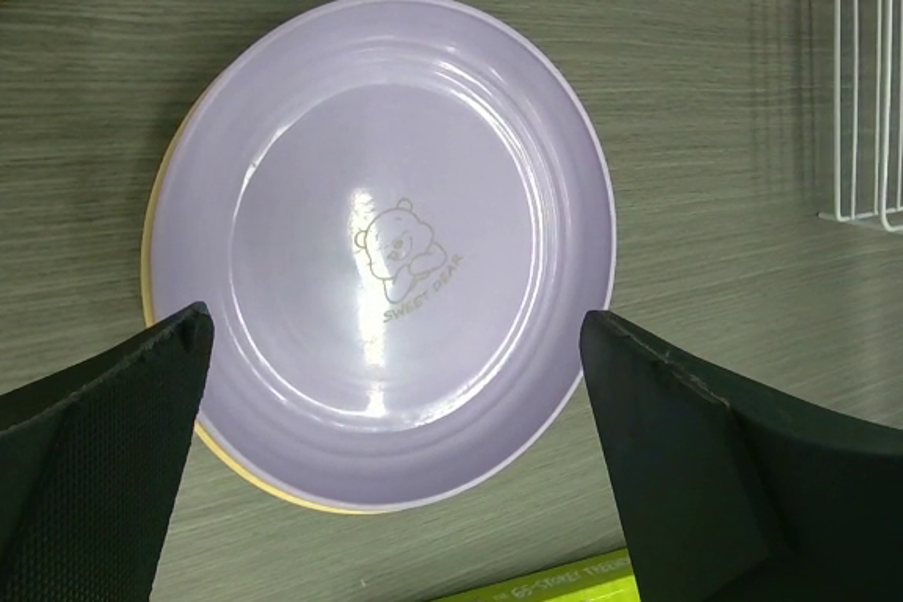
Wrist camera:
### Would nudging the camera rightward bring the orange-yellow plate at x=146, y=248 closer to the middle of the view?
No.

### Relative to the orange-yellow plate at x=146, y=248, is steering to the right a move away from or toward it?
Away from.

